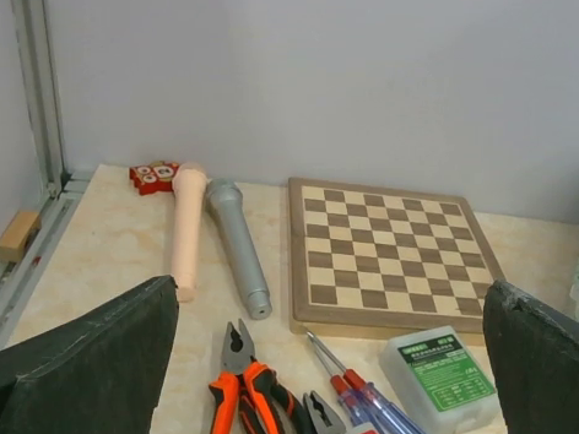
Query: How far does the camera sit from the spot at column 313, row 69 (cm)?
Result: Approx. 72.0 cm
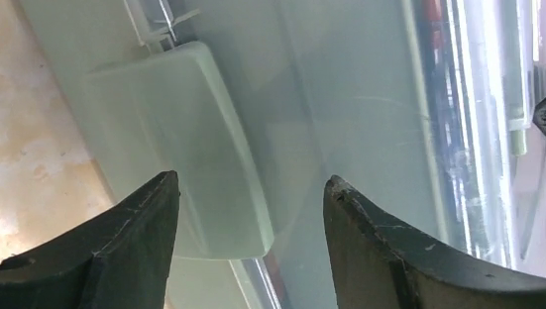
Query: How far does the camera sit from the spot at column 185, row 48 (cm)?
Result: Approx. 15.0 cm
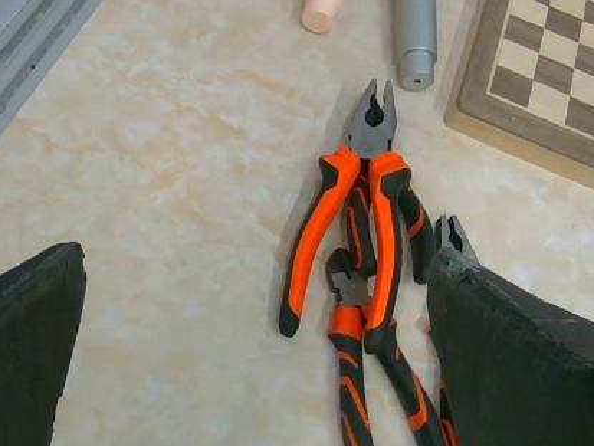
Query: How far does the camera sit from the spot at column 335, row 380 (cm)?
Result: Approx. 38.7 cm
